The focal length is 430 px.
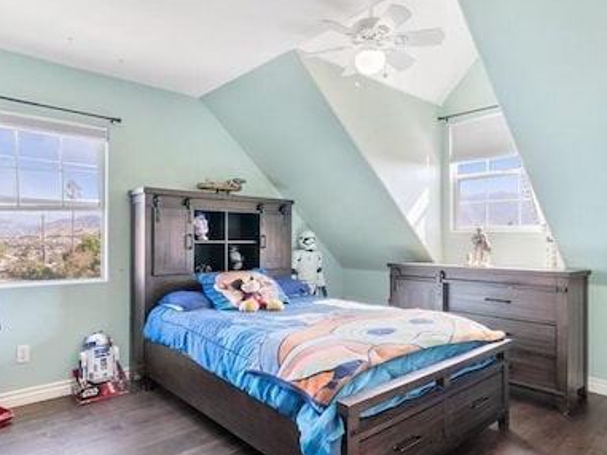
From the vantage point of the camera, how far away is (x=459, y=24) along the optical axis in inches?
147

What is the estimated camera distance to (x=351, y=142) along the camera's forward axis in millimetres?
3693

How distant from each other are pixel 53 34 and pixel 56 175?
1024 millimetres

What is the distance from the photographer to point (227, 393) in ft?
7.98

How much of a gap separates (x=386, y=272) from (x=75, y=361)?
10.9ft

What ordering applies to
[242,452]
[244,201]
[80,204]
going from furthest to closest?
[244,201] → [80,204] → [242,452]

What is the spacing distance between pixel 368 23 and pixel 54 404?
3305 millimetres

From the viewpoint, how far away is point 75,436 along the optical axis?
8.30ft

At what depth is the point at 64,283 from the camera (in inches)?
127

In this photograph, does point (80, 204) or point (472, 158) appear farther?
point (472, 158)

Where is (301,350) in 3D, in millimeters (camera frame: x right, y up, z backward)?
(-11, -601, -2025)

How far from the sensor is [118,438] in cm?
253

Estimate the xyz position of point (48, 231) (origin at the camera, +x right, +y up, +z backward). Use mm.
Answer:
(-1984, -38, -3250)

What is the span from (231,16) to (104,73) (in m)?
1.46

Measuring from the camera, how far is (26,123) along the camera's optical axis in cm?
310

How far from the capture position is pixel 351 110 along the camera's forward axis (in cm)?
364

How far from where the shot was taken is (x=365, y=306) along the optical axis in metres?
3.35

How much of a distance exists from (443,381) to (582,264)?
6.63 ft

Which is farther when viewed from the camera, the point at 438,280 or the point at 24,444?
the point at 438,280

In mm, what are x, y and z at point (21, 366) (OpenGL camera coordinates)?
(-2072, -1027, -3006)

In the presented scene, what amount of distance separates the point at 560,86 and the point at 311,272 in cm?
291

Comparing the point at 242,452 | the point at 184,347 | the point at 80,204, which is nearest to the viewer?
the point at 242,452

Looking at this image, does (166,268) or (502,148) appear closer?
(166,268)
